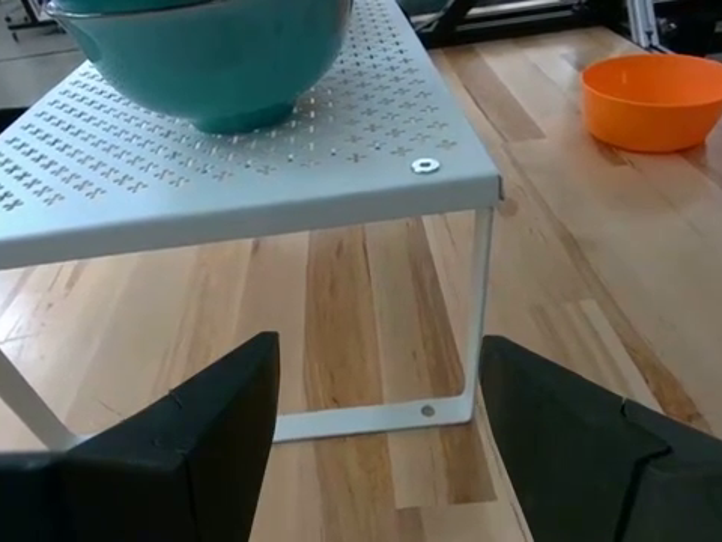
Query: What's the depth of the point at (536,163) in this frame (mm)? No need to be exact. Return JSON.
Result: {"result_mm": 423}
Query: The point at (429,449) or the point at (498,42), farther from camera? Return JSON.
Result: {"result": "point at (498,42)"}
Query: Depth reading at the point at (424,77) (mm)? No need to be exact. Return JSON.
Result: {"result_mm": 222}
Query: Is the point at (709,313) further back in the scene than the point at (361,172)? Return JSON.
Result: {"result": true}
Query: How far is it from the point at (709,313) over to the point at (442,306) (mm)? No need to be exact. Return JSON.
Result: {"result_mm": 148}
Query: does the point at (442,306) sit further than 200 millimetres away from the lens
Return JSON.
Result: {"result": true}
